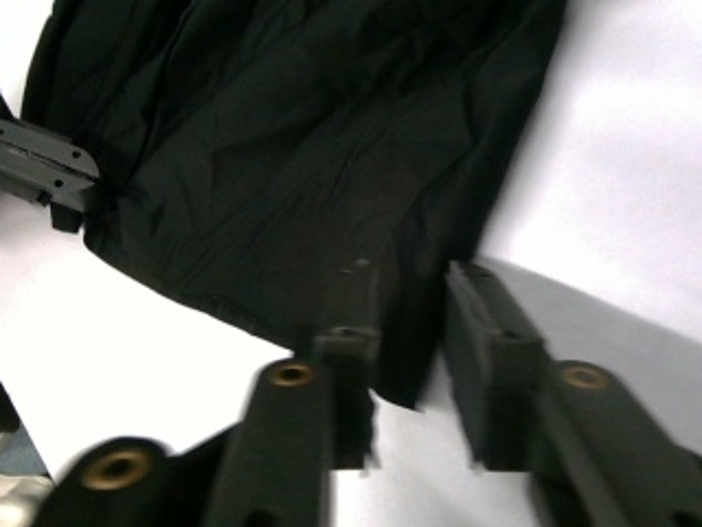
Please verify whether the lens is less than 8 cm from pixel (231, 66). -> No
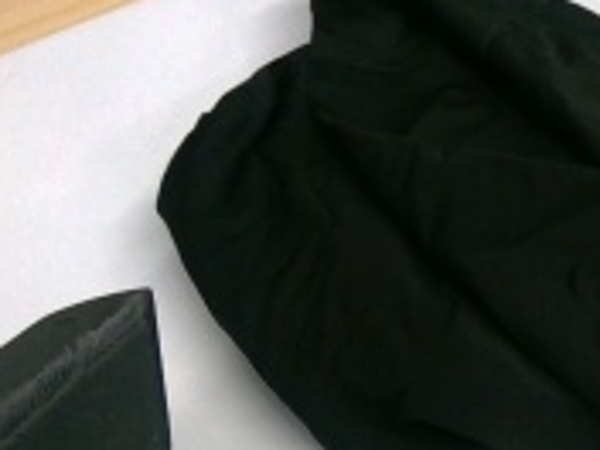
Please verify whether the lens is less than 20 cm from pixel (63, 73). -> No
